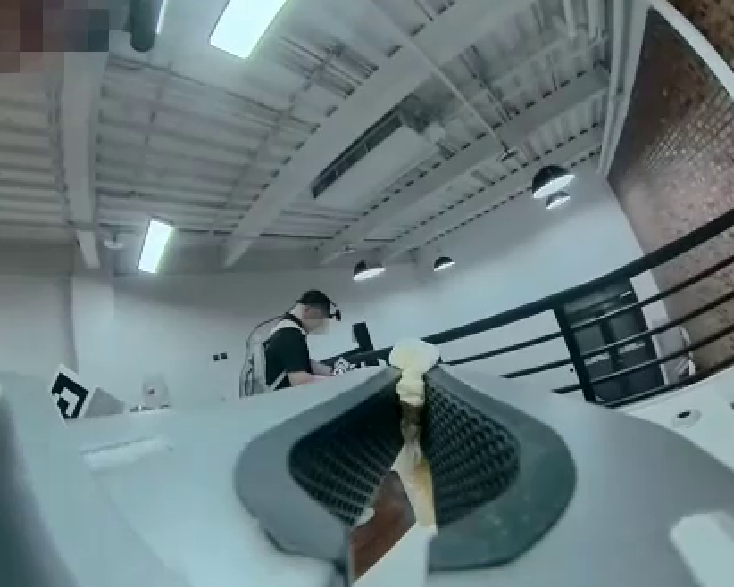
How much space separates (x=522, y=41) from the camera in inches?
51.24

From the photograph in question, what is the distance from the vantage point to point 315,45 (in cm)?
127.3

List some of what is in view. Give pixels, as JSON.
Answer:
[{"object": "thin cream tissue", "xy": [413, 366]}]

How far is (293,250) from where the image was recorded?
15.508 ft

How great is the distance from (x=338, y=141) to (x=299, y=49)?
741mm

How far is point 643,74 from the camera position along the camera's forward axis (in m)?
0.936

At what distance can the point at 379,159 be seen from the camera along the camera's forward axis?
7.208 feet

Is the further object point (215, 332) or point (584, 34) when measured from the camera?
point (215, 332)

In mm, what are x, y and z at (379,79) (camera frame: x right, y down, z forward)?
(33, -1485, 1504)

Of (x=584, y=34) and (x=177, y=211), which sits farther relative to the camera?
(x=177, y=211)

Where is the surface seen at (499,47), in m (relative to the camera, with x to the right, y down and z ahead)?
(0.995, -1.937, 1.379)

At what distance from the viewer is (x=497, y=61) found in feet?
4.915

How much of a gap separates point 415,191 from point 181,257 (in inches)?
133.35

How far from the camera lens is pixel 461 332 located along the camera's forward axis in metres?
1.710

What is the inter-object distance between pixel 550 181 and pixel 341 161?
2024 mm

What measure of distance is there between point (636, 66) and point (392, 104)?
2.117m

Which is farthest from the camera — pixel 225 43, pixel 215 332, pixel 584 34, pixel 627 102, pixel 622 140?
pixel 215 332

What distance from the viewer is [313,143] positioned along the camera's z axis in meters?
2.058
